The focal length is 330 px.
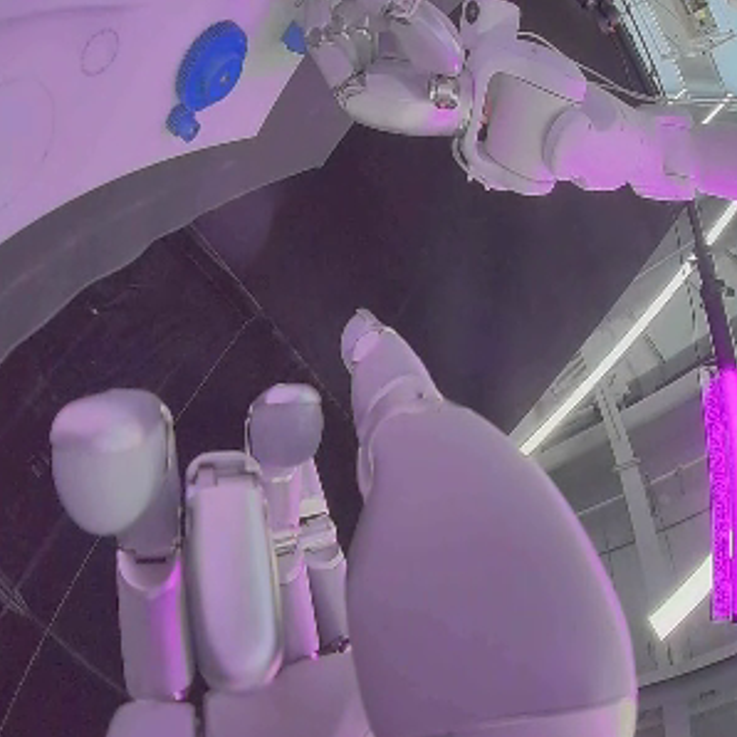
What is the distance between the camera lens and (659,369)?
102.83 inches

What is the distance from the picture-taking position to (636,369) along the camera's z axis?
2757 mm

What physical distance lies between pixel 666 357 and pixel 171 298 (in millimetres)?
3977

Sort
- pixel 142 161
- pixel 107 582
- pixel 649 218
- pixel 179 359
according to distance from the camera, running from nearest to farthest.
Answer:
pixel 142 161
pixel 107 582
pixel 179 359
pixel 649 218

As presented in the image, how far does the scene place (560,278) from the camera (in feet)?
3.877

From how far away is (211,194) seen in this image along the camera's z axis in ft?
1.277

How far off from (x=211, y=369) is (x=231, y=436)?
148 mm

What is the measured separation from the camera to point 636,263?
119.3cm

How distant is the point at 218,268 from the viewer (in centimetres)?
82.8

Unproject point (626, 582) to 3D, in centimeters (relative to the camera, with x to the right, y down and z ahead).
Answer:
(190.1, 115.3, 175.6)

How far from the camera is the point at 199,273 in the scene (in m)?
0.803

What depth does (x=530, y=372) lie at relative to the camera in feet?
4.329

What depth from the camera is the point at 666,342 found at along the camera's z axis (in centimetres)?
258.6

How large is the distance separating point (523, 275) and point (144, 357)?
3.984 ft

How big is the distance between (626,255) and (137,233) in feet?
5.383

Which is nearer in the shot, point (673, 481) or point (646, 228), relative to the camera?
point (646, 228)

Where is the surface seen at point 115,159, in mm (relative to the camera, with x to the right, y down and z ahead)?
(-179, -130, 190)

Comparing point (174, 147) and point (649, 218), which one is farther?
point (649, 218)

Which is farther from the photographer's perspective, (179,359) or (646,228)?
(646,228)

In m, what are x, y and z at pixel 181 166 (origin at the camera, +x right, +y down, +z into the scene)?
(-0.181, -0.167, 0.288)

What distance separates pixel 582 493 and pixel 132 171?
319.8 cm

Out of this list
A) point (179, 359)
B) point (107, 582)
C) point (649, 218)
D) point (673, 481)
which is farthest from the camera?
point (673, 481)

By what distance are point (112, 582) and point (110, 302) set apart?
1.633ft
